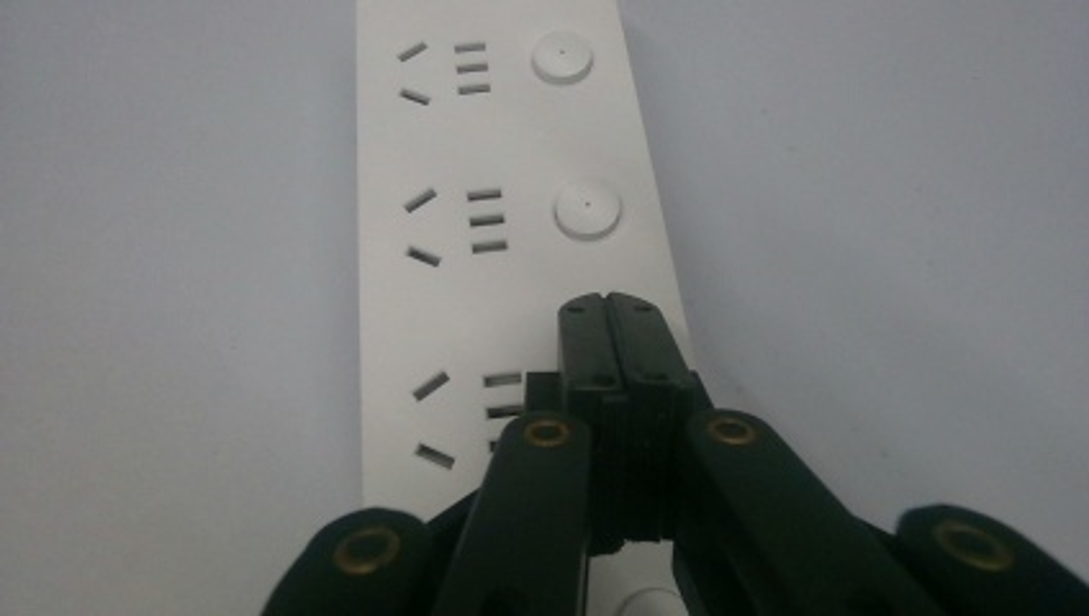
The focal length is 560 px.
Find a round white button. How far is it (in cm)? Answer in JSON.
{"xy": [561, 52], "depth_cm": 13.4}
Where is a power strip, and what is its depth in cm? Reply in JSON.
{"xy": [512, 224], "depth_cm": 12.0}
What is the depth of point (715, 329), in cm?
14.6
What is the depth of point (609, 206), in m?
0.120
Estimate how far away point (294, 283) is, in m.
0.150
